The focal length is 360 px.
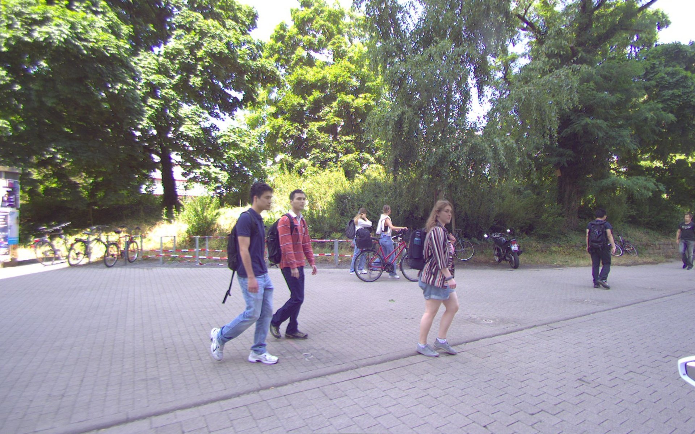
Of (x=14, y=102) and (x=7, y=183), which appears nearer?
(x=7, y=183)

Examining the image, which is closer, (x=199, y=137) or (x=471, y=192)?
(x=199, y=137)

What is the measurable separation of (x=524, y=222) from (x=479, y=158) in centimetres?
552

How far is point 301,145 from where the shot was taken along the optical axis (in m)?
28.6

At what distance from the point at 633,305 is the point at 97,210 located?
18122mm

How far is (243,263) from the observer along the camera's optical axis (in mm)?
3380

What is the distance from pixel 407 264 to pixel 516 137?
900 cm

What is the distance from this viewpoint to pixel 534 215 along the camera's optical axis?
658 inches

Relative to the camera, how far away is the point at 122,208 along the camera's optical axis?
15.1 metres

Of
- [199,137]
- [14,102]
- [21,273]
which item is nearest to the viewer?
[21,273]

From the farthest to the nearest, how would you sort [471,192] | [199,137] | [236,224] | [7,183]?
[471,192]
[199,137]
[7,183]
[236,224]

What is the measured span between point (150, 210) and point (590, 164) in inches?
769

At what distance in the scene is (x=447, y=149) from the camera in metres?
10.0

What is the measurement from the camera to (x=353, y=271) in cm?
821

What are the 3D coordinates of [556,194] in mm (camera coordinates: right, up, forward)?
(9539, 1133, 16507)

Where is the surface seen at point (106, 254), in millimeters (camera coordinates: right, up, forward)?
(-7378, -1000, 10795)

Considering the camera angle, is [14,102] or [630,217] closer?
[14,102]

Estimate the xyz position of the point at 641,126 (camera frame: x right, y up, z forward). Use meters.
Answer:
(11.92, 3.65, 14.57)

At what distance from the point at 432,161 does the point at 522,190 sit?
7.54 m

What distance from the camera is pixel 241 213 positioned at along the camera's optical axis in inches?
139

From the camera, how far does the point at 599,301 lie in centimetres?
673

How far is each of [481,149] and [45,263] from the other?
1183 cm

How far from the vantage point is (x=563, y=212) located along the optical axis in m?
16.5
